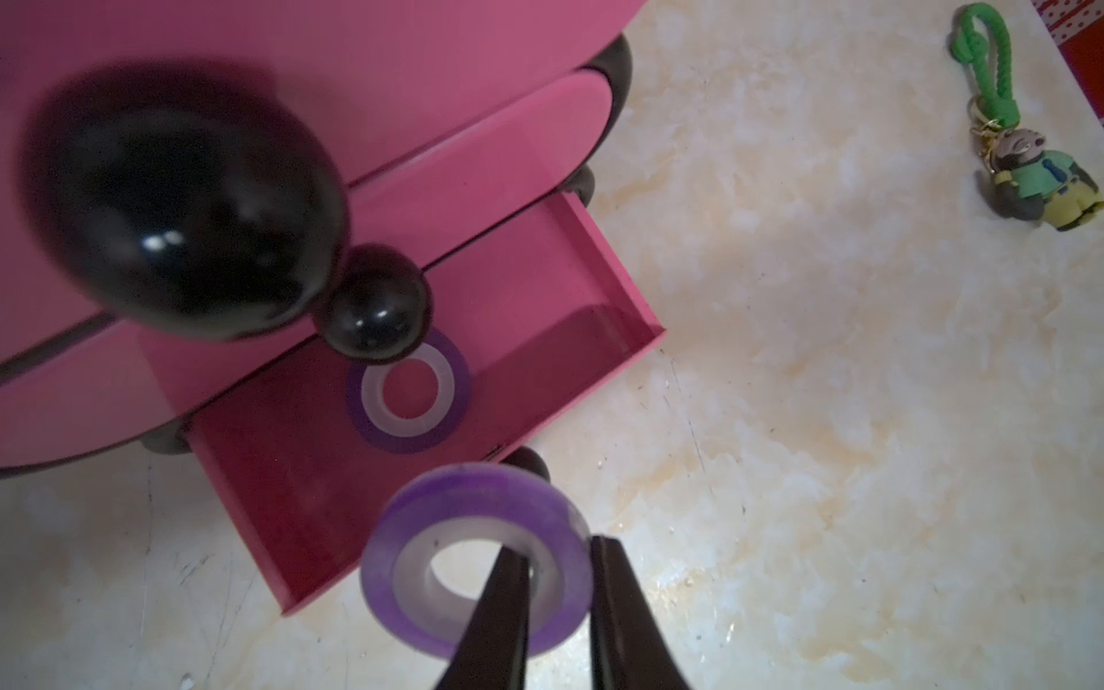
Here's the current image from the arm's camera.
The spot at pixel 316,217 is 15 cm above the table.
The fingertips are 10 cm off the table.
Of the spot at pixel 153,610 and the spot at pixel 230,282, the spot at pixel 230,282 is higher.
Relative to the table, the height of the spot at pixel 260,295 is 15 cm.
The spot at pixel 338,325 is 10 cm above the table.
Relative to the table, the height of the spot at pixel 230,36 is 16 cm.
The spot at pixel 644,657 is 14 cm above the table.
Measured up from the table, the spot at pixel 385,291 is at 10 cm.
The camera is 20 cm above the table.
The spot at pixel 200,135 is 16 cm above the table.
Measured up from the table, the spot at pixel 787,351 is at 0 cm.
